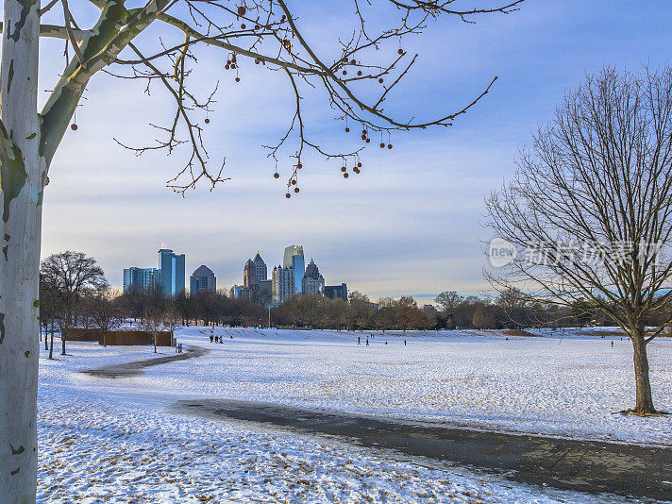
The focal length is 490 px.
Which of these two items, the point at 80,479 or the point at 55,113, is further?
the point at 80,479

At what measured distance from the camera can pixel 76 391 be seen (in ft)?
54.2

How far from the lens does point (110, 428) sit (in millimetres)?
9976

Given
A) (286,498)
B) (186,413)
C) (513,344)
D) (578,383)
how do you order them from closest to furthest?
(286,498), (186,413), (578,383), (513,344)

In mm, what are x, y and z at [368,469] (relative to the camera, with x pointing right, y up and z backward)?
(482, -3246, -7322)

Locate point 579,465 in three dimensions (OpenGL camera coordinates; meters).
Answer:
(4.24, -3.72, -8.65)

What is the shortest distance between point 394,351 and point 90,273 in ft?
123

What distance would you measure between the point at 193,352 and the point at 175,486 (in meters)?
39.1

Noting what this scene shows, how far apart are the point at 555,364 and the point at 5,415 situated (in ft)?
116

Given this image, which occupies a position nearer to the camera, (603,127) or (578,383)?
(603,127)

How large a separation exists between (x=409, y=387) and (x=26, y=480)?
18.6m

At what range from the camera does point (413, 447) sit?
9.78 meters

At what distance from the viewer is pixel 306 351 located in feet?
159

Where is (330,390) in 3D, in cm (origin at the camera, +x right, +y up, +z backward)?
(-22, -555, -1964)

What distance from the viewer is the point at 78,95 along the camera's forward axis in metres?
3.57

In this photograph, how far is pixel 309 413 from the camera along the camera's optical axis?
1405 centimetres

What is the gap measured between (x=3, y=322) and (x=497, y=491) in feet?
20.7

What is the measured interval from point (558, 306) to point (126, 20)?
14.0m

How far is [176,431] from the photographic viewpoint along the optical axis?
9.79 metres

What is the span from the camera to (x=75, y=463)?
6.97 metres

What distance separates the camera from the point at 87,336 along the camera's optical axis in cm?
5640

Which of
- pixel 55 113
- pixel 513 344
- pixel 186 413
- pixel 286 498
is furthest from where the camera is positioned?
pixel 513 344

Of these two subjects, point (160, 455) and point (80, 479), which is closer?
point (80, 479)
